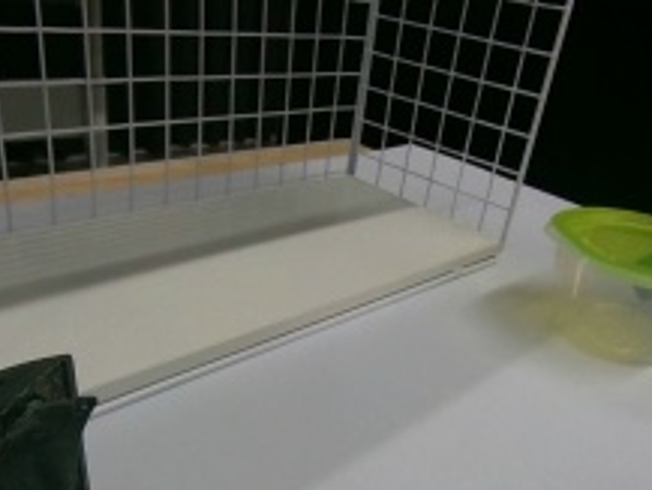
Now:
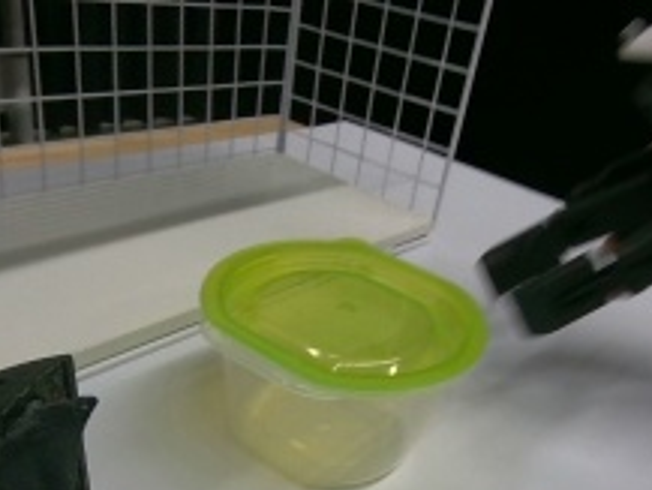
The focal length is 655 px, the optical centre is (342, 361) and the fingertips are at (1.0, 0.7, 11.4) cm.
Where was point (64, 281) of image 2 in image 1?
[152, 295]
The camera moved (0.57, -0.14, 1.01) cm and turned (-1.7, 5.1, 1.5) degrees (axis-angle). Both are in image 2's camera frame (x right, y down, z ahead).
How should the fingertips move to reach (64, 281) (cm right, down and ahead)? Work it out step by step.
Same point in image 1: (152, 295)
Lens distortion: small
Without the rotation = (152, 295) rotated by (1.7, -5.1, -1.5) degrees = (84, 279)
Shift in x = 84 − 64 = 20 px
Pixels from centre = 84 − 342 = -258 px
Depth = (focal length × move right − pixels from centre × move ahead) ÷ shift = (655 × 0.57 − (-258) × 1.01) ÷ 20 = (373.35 − (-260.58)) ÷ 20 = 633.93 ÷ 20 = 31.7 cm
Right of the camera = (x − centre x) × depth ÷ focal length = (64 − 342) × 31.7 ÷ 655 = -13.5 cm
Down from the camera = (y − centre y) × depth ÷ focal length = (281 − 361) × 31.7 ÷ 655 = -3.9 cm
From the fingertips = (right, down, depth) − fingertips = (-13.5, -3.9, 31.7) − (1.0, 0.7, 11.4) = (-14.5, -4.6, 20.3) cm
Would the fingertips close on that exact spot? no
